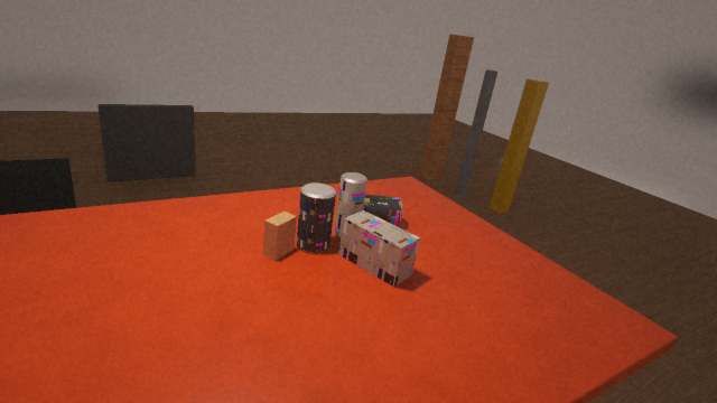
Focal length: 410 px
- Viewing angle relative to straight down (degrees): 66°
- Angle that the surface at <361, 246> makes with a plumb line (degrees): 0°
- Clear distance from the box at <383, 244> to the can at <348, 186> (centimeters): 2.0 centimetres
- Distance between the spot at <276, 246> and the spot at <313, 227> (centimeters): 7.6 centimetres
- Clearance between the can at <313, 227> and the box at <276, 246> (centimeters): 0.9 centimetres
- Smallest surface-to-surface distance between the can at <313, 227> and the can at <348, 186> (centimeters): 2.8 centimetres
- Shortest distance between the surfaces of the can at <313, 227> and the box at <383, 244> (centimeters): 2.4 centimetres
